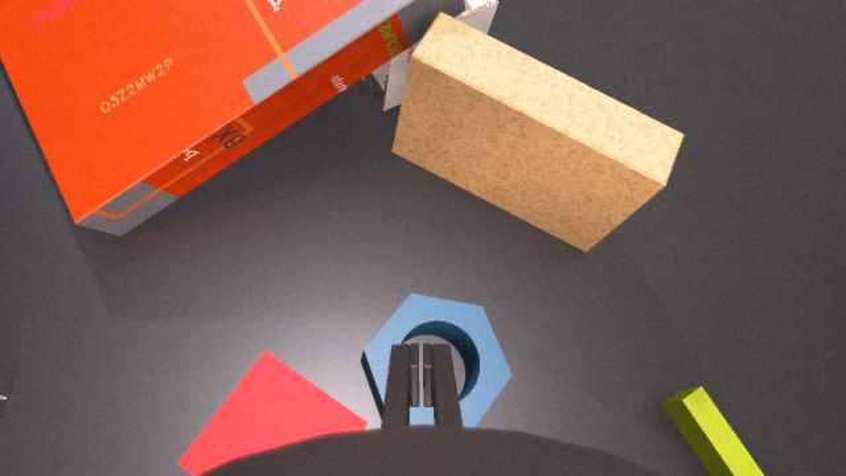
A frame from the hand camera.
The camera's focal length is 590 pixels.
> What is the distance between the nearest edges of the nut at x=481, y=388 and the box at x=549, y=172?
4.4 cm
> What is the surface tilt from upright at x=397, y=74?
0°
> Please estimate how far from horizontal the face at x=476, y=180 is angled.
90°
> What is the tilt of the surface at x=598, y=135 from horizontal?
0°
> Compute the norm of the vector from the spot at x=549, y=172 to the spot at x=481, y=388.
6.9 cm
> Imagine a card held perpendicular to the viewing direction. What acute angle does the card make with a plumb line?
67°
